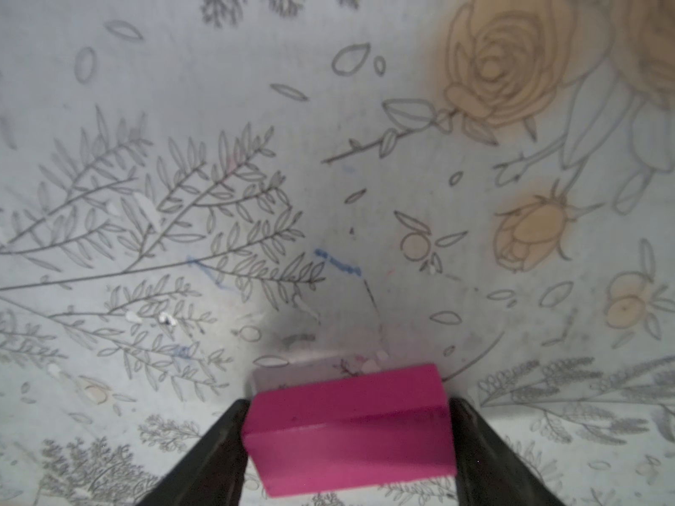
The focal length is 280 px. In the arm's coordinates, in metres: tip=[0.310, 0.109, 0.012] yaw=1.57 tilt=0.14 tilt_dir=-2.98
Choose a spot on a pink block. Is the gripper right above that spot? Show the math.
Pink block: at (363, 431)
Spot straight below the gripper: (351, 414)
Offset right in the picture ≈ 0.004 m
Offset up in the picture ≈ 0.006 m (measured parallel to the ground, though from here the point appears below the landing spot)
Picture right, in the arm's axes = (cos(yaw), sin(yaw)) = (cos(1.57), sin(1.57)) = (0.001, 1.000)
Picture up, in the arm's axes = (-sin(yaw), cos(yaw)) = (-1.000, 0.001)
Move = offset right × picture right + offset up × picture up = 0.004 × (0.001, 1.000) + 0.006 × (-1.000, 0.001) = (-0.006, 0.004) m
New position = tip + move = (0.310, 0.109) + (-0.006, 0.004) = (0.304, 0.113) m
Length of the move = √((-0.006)² + 0.004²) = 0.007 m
Lined up (within 0.02 m)? 0.007 < 0.02, so yes
